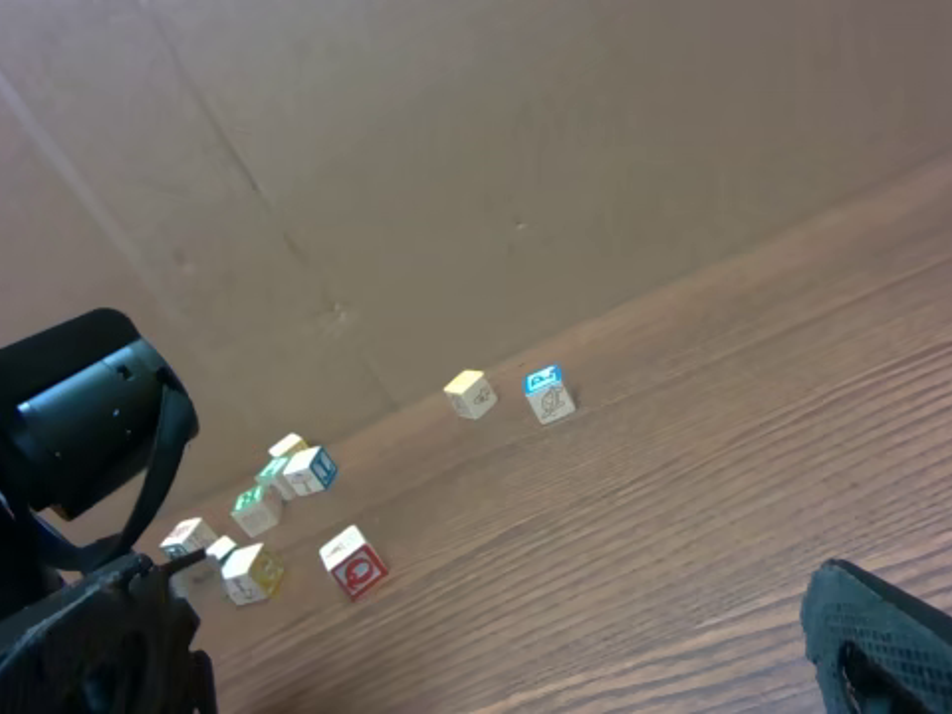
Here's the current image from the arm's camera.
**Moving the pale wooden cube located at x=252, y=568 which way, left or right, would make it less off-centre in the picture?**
right

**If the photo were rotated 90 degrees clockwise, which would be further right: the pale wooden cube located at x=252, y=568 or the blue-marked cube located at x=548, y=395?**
the blue-marked cube

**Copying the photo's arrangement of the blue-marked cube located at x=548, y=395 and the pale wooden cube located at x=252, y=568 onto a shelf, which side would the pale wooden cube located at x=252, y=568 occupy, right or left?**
left

